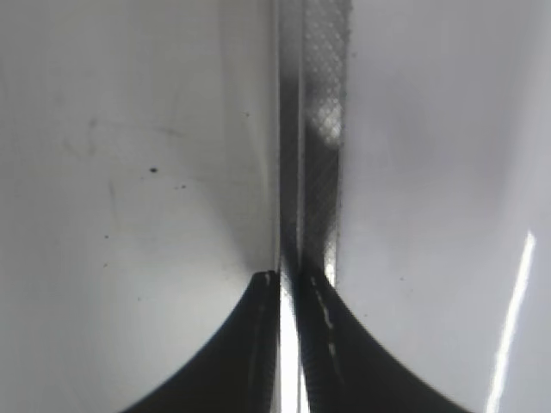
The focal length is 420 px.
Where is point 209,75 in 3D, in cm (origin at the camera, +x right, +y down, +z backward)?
(-1.6, -2.8, -10.2)

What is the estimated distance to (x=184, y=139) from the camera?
0.110 meters

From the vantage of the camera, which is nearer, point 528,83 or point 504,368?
point 528,83

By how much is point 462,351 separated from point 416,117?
7.8cm

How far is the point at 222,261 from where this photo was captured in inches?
4.76

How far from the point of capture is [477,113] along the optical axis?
10.8cm

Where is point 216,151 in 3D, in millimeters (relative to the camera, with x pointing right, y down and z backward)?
(-16, -11, -111)

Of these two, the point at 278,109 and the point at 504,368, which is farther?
the point at 504,368

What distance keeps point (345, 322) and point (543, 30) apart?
84mm

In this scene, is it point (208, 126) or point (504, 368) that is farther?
point (504, 368)

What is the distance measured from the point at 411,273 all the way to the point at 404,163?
0.107ft

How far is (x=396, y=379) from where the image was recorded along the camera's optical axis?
0.069m

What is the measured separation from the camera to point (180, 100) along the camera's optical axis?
0.106 m

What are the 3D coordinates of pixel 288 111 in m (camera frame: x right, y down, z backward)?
(0.003, -0.020, -0.103)

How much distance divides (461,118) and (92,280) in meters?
0.109

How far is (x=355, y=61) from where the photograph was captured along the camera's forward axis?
0.325ft

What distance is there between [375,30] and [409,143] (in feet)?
0.095

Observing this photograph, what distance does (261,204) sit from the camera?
115 millimetres

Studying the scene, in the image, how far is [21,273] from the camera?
119mm

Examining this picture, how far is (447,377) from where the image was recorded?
13.9cm
